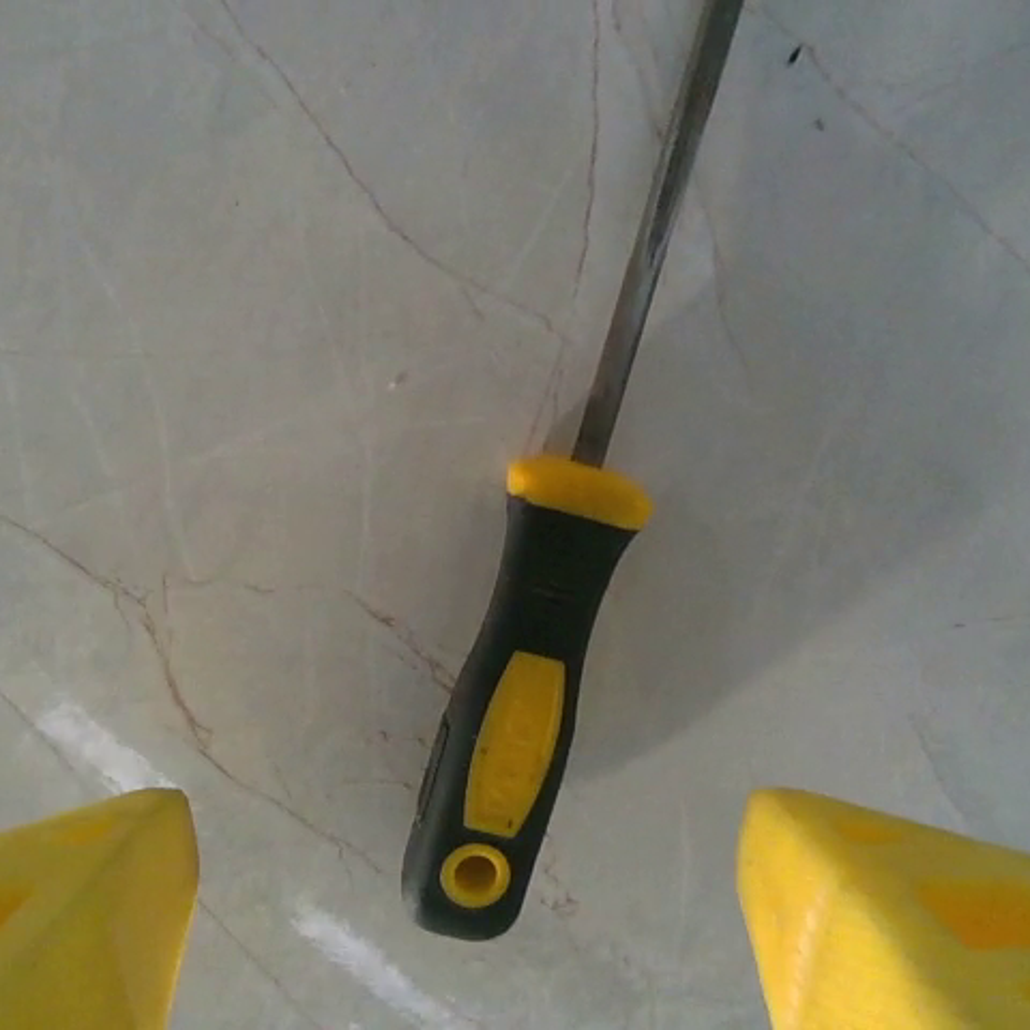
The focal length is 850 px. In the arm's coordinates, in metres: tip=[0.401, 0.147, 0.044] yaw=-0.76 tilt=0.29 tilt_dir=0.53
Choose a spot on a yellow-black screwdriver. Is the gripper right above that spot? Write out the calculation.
Yellow-black screwdriver: at (526, 687)
Where the gripper would land: (461, 805)
Offset right in the picture ≈ 0.008 m
Offset up in the picture ≈ 0.015 m
Picture right, in the arm's axes = (cos(yaw), sin(yaw)) = (cos(-0.76), sin(-0.76)) = (0.725, -0.689)
Picture up, in the arm's axes = (-sin(yaw), cos(yaw)) = (0.689, 0.725)
Move = offset right * picture right + offset up * picture up = 0.008 * (0.725, -0.689) + 0.015 * (0.689, 0.725) = (0.016, 0.005) m
Target = tip + move = (0.401, 0.147) + (0.016, 0.005) = (0.417, 0.152) m
Distance to move = sqrt(0.016^2 + 0.005^2) = 0.017 m
Lined up (within 0.02 m)? 0.017 < 0.02, so yes
